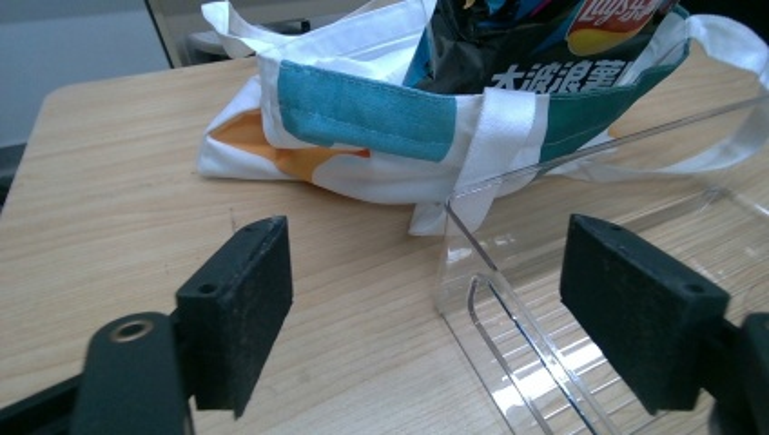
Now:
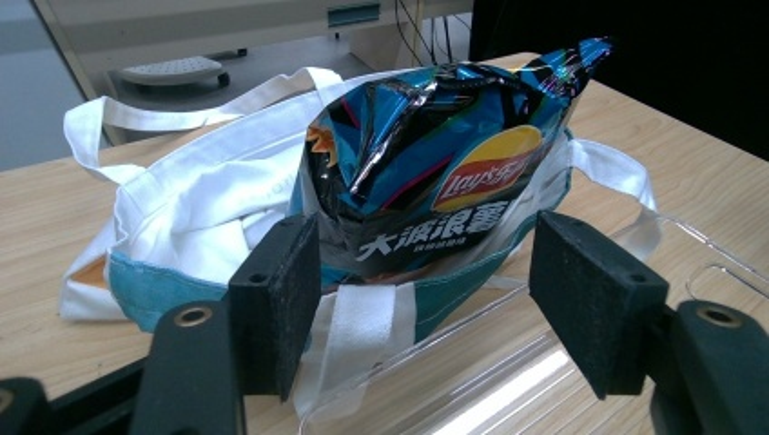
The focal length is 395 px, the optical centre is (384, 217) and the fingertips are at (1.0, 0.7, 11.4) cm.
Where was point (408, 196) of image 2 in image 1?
[553, 9]
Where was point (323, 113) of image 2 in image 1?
out of view
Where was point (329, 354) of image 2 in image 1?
[478, 140]
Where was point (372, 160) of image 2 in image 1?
out of view
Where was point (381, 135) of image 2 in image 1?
out of view
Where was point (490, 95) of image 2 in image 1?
out of view
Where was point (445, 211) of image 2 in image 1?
[572, 51]
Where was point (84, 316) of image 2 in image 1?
[218, 171]
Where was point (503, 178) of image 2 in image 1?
[634, 16]
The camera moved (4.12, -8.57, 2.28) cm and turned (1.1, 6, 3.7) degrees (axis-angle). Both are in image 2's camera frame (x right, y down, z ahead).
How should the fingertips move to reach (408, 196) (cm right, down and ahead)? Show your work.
Match in image 1: (553, 9)
Lens distortion: small
Corrected for the turn = (553, 9) rotated by (-1.1, -6, -3.7) degrees = (492, 17)
Shift in y = 17 - 196 = -179 px
Pixels from centre = 17 - 217 = -200 px
Depth = (focal length * move down - pixels from centre * move ahead) / shift = (395 * (-8.57) - (-200) * 2.28) / (-179) = (-3385.15 - (-456)) / (-179) = -2929.15 / (-179) = 16.4 cm
Right of the camera = (x - centre x) * depth / focal length = (408 - 384) * 16.4 / 395 = 1.0 cm
Down from the camera = (y - centre y) * depth / focal length = (196 - 217) * 16.4 / 395 = -0.9 cm
From the fingertips = (right, down, depth) - fingertips = (1.0, -0.9, 16.4) - (1.0, 0.7, 11.4) = (0.0, -1.6, 5.0) cm
Between the fingers? no
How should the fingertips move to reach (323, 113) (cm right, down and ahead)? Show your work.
Match in image 1: out of view, so can't triangulate
Depth by eye ≈ 18.4 cm
Right of the camera = (x - centre x) * depth / focal length = (323 - 384) * 18.4 / 395 = -2.8 cm
Down from the camera = (y - centre y) * depth / focal length = (113 - 217) * 18.4 / 395 = -4.8 cm
From the fingertips = (right, down, depth) - fingertips = (-2.8, -4.8, 18.4) - (1.0, 0.7, 11.4) = (-3.8, -5.5, 7.0) cm
Between the fingers? no
